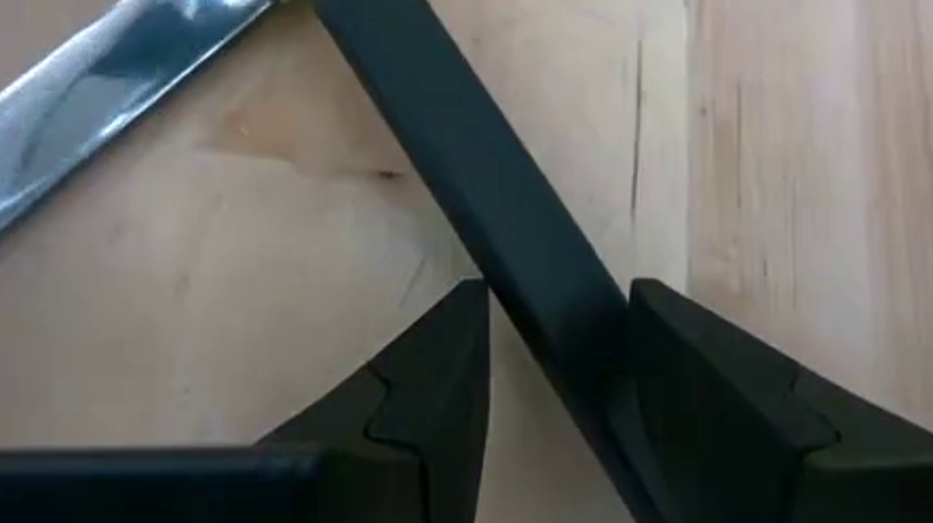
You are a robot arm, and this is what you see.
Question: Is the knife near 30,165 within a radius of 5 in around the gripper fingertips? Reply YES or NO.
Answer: YES

